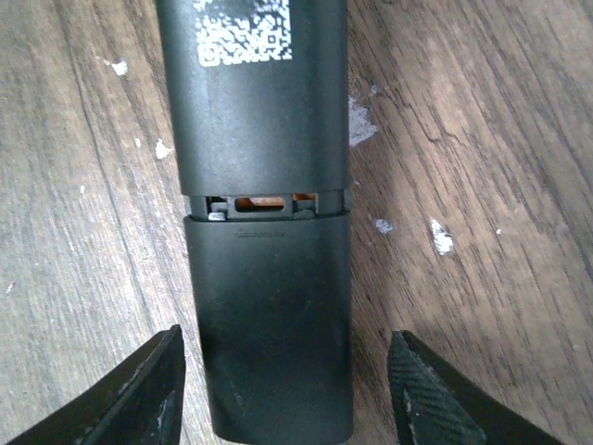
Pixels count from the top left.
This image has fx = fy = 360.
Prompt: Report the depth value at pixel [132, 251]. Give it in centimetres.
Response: 11.6 centimetres.

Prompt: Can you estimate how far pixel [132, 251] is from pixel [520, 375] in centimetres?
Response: 12.0 centimetres.

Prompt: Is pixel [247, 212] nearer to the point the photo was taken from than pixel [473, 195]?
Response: Yes.

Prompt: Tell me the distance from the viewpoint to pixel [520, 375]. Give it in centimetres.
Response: 9.8 centimetres.

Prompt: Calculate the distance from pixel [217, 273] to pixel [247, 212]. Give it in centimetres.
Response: 1.6 centimetres.

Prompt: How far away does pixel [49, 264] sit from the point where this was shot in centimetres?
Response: 12.0 centimetres.

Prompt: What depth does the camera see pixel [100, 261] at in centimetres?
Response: 11.7 centimetres.

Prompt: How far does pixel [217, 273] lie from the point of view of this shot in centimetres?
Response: 8.2 centimetres.

